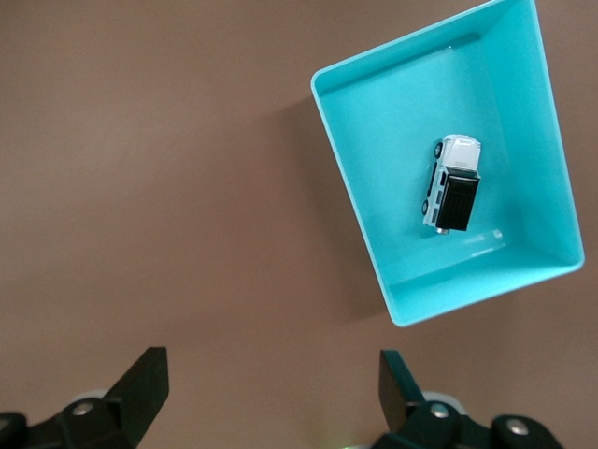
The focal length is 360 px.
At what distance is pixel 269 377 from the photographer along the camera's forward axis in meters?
0.589

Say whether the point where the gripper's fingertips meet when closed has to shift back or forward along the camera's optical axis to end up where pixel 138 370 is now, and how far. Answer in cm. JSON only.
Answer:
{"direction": "back", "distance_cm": 3.6}

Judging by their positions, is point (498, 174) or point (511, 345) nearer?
point (498, 174)

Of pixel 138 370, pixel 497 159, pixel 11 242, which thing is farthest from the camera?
pixel 11 242

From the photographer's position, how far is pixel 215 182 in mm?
515

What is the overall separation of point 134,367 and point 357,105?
43.6 cm

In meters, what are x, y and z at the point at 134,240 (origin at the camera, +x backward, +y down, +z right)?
(-0.537, 0.022, -0.249)

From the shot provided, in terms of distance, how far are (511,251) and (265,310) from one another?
0.373 m

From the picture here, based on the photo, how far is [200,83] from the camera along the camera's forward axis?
48.3 centimetres

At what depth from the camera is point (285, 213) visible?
0.523 m

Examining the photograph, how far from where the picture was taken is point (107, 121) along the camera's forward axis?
0.497 m

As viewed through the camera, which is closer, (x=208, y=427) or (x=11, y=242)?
(x=11, y=242)

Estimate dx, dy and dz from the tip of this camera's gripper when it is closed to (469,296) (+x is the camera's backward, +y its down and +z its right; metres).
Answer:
(-0.284, 0.029, 0.220)

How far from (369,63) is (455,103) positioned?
143mm

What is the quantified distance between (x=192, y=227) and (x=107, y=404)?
0.433 metres

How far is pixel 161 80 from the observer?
19.02 inches

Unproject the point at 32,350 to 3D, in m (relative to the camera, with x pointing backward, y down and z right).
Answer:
(-0.584, 0.203, -0.439)

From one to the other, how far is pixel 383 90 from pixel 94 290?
520 mm

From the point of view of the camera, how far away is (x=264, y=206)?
20.53 inches

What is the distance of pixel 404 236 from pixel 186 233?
0.320m

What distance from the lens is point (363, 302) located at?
55.5cm

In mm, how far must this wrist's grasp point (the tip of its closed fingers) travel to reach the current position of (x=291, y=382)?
470

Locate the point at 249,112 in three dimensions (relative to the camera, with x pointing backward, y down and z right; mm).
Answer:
(-491, -154, -70)

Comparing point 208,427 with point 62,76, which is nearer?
point 62,76

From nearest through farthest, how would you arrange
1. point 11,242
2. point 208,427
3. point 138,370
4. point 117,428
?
1. point 117,428
2. point 138,370
3. point 11,242
4. point 208,427

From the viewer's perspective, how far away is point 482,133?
0.494 meters

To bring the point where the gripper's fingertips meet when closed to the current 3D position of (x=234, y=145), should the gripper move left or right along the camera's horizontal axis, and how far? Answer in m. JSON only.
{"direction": "left", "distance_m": 0.081}
